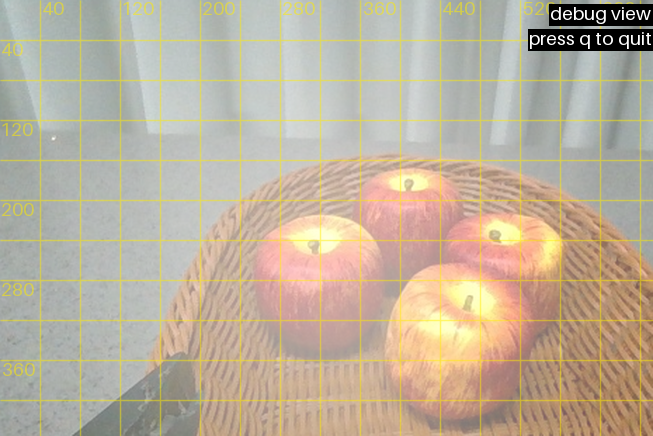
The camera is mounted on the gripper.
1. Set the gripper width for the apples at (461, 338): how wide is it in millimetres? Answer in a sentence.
My estimate is 66 mm.
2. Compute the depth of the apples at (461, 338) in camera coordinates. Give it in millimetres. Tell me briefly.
Roughly 242 mm from the viewpoint.
